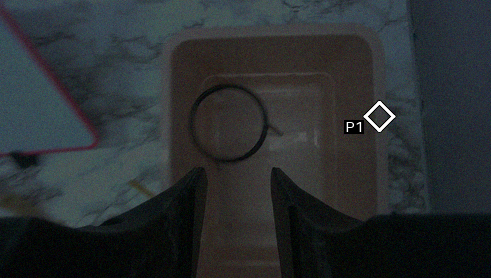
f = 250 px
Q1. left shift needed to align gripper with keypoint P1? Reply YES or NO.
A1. NO

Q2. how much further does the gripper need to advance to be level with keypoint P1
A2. 8.5 cm

